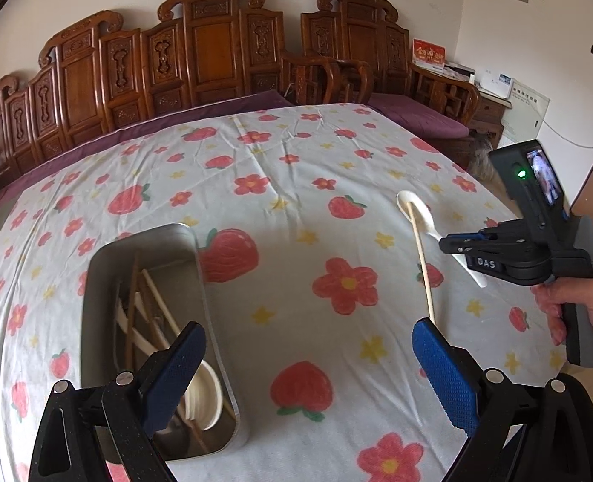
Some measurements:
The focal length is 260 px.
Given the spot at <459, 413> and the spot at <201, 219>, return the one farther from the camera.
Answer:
I think the spot at <201, 219>.
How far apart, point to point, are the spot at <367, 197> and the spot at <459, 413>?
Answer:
The distance is about 0.332 m.
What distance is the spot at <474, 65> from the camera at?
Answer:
It's 1.217 m away.
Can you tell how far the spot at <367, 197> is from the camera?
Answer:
Depth: 0.365 m.
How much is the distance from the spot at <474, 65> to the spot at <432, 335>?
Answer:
Around 2.092 m, point to point.
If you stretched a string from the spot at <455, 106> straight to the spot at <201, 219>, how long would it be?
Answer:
Best guess: 1.382 m.
